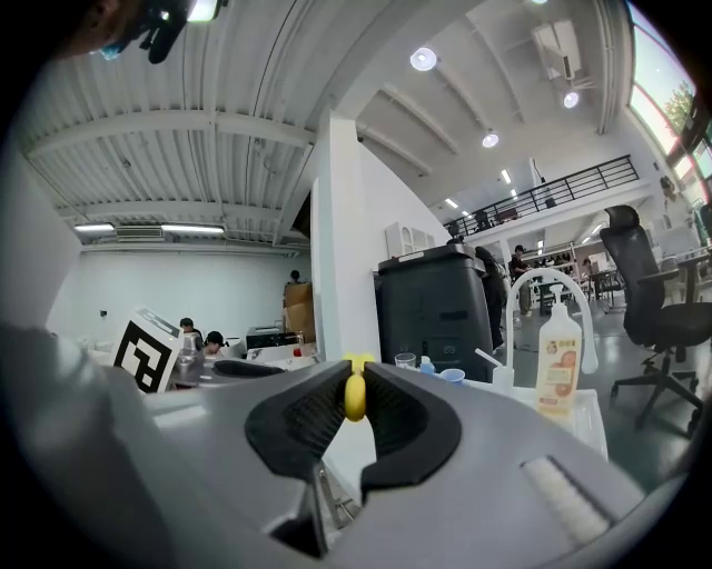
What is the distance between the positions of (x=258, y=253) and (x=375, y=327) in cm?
371.0

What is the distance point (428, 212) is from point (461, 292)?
123.69 inches

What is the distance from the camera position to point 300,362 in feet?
2.97

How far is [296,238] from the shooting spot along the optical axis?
141.43 inches

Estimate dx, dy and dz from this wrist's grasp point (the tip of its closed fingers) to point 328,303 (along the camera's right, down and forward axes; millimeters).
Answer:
(-152, 88, 768)

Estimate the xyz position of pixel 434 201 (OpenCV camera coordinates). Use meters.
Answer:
(2.601, -2.605, 5.214)

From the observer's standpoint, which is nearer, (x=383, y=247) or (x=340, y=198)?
(x=340, y=198)

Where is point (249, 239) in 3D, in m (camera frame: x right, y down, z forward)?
(-2.567, -0.893, 3.509)

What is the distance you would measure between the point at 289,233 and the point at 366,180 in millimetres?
1827

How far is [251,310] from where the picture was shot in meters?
3.27

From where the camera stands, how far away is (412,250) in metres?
2.25

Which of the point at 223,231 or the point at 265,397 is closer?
the point at 265,397

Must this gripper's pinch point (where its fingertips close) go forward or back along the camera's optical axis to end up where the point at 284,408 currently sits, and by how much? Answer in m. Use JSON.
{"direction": "back", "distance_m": 0.056}

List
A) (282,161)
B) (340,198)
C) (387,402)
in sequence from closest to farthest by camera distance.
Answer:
(387,402), (340,198), (282,161)

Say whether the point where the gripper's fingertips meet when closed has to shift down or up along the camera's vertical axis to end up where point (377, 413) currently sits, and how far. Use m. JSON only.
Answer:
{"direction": "down", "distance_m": 0.031}

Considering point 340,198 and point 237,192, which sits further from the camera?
point 237,192

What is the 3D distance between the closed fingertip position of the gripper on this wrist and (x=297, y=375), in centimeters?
3.8

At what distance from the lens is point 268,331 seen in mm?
1824

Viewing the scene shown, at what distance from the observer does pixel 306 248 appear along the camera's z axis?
3867 millimetres

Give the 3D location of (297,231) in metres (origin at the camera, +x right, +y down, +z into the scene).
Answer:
(-1.205, -0.902, 3.145)

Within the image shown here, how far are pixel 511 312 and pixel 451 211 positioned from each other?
6348 millimetres

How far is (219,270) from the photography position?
307.3 cm

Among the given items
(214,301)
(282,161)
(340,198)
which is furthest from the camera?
(214,301)

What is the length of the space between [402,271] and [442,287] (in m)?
0.22

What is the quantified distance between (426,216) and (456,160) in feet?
11.24

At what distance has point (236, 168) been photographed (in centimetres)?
166.9

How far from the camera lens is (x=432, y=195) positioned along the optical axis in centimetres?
524.6
